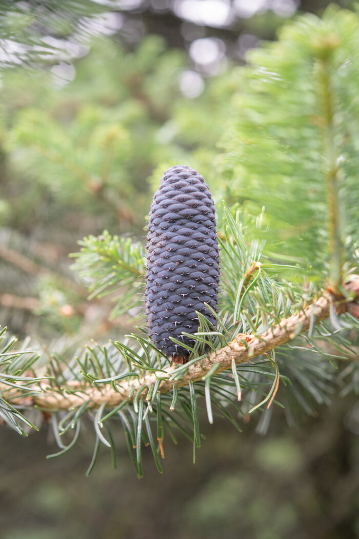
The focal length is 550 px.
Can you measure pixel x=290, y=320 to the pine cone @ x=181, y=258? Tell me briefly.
2.7 inches
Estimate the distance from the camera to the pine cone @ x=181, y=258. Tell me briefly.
Roughly 12.4 inches from the viewpoint.
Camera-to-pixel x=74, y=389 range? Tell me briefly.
About 14.7 inches.
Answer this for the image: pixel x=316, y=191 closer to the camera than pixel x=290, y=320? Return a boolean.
True
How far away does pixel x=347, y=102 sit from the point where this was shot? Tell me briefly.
Estimated at 9.6 inches.
